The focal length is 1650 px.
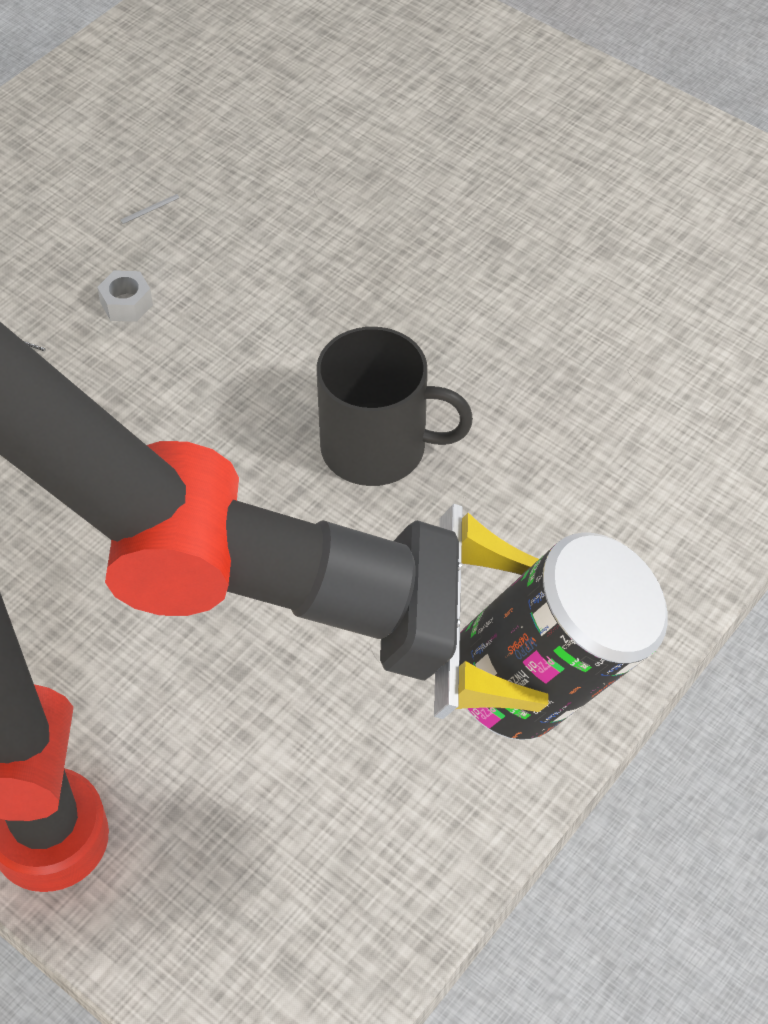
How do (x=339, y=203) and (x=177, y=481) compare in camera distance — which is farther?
(x=339, y=203)

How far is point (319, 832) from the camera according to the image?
1114mm

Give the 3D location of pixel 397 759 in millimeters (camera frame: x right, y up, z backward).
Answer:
(9, -171, -1146)

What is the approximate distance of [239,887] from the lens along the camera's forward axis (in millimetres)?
1091

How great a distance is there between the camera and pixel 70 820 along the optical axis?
1067 millimetres

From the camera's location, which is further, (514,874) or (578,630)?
(514,874)

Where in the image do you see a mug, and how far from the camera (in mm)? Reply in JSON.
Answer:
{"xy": [378, 382], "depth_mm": 1305}

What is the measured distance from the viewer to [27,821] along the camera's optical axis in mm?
1036

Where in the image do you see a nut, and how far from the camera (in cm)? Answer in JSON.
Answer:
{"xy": [126, 305], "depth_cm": 136.7}

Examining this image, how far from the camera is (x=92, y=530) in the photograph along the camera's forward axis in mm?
1258

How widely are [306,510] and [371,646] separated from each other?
131mm

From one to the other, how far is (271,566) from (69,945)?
0.394 m

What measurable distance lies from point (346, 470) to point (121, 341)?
0.237 m

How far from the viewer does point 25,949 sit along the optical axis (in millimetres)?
1070

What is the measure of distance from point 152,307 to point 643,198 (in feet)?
1.459

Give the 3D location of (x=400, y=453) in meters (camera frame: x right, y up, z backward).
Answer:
(0.013, 0.045, -1.260)

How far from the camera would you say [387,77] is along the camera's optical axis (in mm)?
1563

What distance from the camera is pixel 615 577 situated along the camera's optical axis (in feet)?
2.780
